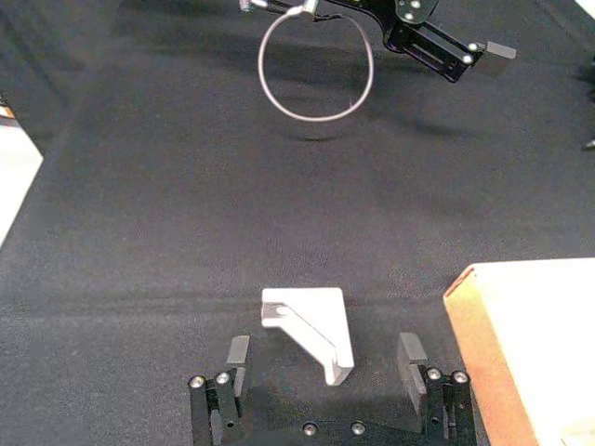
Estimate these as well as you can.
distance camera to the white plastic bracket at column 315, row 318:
173 millimetres
